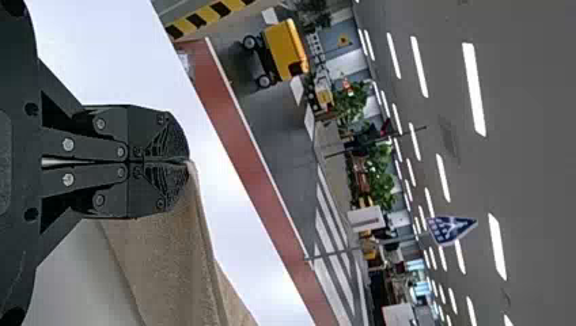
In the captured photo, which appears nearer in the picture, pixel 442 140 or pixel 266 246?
pixel 266 246

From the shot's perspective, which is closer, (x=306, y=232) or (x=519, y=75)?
(x=519, y=75)

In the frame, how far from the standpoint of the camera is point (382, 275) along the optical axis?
883.5 cm

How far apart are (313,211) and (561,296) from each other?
3.310 m

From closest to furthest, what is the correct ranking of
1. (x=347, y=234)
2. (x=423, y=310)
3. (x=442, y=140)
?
(x=442, y=140) < (x=347, y=234) < (x=423, y=310)

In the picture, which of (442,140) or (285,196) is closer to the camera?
(285,196)

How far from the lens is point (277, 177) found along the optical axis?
3.758 meters

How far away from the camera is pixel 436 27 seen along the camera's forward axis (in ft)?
14.775

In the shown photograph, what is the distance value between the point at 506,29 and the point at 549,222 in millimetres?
2108

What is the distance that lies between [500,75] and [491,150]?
49.43 inches

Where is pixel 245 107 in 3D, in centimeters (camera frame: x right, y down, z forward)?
(-49.1, -61.6, 337.2)

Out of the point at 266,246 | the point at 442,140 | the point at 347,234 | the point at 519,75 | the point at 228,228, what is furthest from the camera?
the point at 347,234

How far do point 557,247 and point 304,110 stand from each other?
556.1 cm

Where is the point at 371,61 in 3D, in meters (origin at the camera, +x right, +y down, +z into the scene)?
(2.822, -3.386, 9.925)

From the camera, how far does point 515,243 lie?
4.206 metres

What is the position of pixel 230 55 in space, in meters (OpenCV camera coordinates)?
(-0.685, -1.266, 3.478)

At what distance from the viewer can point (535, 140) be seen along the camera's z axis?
115.53 inches

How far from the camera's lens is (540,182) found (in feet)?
10.215

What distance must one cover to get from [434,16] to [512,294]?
469.2cm

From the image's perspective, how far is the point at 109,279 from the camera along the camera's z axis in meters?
0.326

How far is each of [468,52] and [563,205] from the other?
2.013 metres

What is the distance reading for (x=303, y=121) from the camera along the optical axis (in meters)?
6.808

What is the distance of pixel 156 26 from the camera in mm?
551
